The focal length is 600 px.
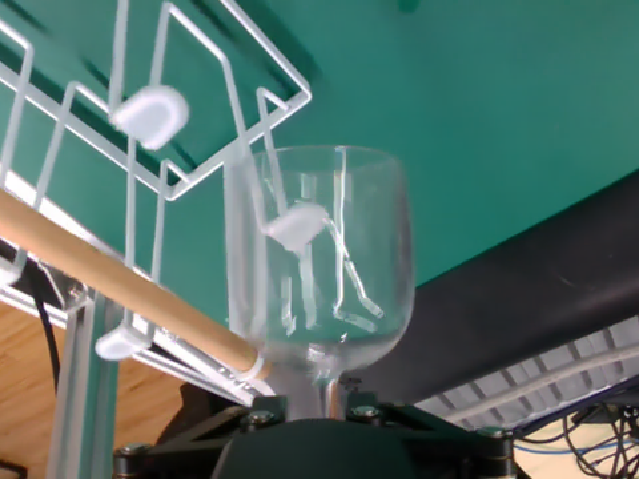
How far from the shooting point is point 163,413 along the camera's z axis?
237.2 cm

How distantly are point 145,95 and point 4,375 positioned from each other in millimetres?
2177

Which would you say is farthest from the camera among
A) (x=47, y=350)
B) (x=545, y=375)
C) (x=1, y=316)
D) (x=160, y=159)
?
(x=47, y=350)

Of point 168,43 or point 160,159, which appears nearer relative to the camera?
point 168,43

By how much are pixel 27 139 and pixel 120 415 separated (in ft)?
7.107

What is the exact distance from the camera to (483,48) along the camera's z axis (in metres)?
0.398

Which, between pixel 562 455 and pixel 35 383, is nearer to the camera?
pixel 562 455

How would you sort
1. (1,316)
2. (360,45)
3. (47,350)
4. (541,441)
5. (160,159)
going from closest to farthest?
(360,45) → (160,159) → (541,441) → (1,316) → (47,350)

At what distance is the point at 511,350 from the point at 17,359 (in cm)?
188.4

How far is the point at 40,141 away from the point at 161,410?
213.1 cm

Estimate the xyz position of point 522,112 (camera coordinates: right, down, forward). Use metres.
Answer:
(0.147, -0.092, 0.439)

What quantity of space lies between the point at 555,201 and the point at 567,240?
0.134ft

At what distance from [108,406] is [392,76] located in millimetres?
300

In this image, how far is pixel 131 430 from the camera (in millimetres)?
2440

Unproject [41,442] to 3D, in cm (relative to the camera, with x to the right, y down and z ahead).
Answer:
(-112.0, 81.9, 242.6)

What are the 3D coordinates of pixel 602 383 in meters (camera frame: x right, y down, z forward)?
(0.354, 0.181, 0.753)

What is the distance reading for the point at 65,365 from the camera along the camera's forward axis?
43.6 centimetres

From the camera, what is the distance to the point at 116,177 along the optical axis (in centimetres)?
43.0

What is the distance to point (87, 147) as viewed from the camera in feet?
1.340

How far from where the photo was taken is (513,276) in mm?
546

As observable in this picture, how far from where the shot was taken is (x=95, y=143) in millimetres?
396

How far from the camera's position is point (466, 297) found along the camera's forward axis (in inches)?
22.13
